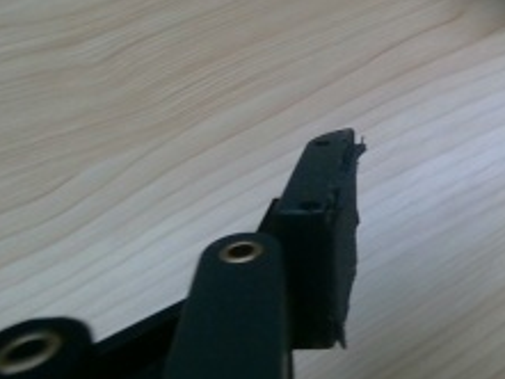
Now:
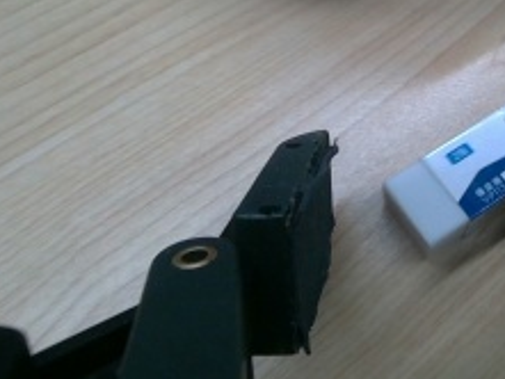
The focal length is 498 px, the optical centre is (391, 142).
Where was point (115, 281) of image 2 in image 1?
out of view
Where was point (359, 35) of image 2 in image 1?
out of view
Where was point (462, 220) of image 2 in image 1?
out of view
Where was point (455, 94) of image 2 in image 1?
out of view
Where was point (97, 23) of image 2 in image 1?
hidden
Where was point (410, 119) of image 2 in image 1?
out of view
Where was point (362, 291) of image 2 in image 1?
out of view
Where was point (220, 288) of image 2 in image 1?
on the gripper
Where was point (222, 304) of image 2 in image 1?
on the gripper
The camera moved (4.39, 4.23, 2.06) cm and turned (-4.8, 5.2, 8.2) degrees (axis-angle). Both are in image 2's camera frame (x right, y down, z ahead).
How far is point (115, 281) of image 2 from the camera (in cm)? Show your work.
Match in image 1: out of view, so can't triangulate
Depth by eye ≈ 10.4 cm
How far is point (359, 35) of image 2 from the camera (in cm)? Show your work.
Match in image 1: out of view, so can't triangulate
Depth by eye ≈ 13.7 cm
